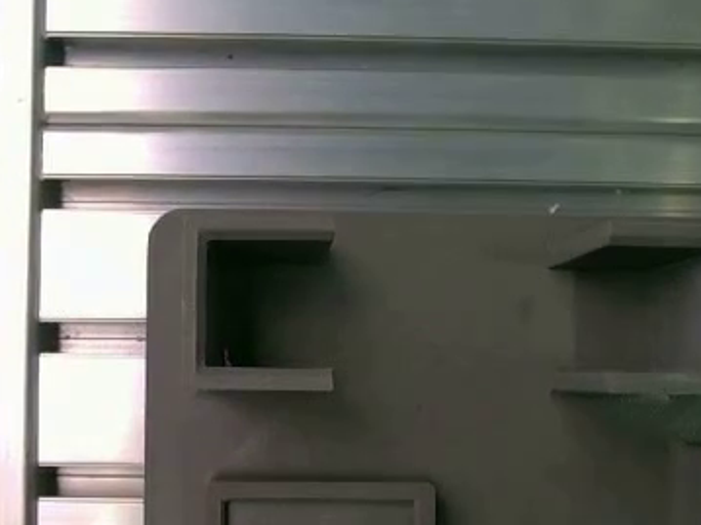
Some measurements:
**Question:** What distance is the point at 668,354 from the camera at? Report lengths in inches. Leave out the unit.
**Answer:** 8

**Question:** How far does the grey plastic plate @ 506,498 lie from the point of view of this shot? Report lengths in inches. Leave out the unit.
**Answer:** 8

**Question:** In this picture, how far from the camera is the point at 61,363? Report lengths in inches. Leave out the unit.
**Answer:** 8

**Question:** From the camera, how far is the point at 422,305? Report lengths in inches. Leave out the unit.
**Answer:** 8

**Question:** From the camera's point of view, is the point at 420,488 more than 3.8 inches away? Yes or no?
**Answer:** yes

**Question:** Between the point at 420,488 and the grey plastic plate @ 506,498, how far is it? Report lengths in inches. Leave out the unit.
**Answer:** 1

